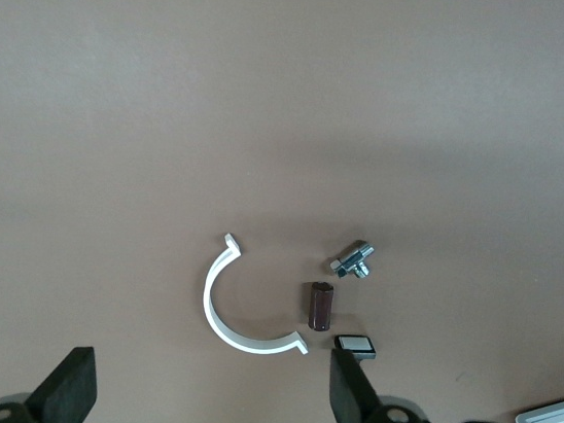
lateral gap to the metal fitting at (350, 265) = right by 6.2in
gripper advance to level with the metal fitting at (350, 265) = 14.0in
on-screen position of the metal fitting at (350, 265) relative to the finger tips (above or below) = above
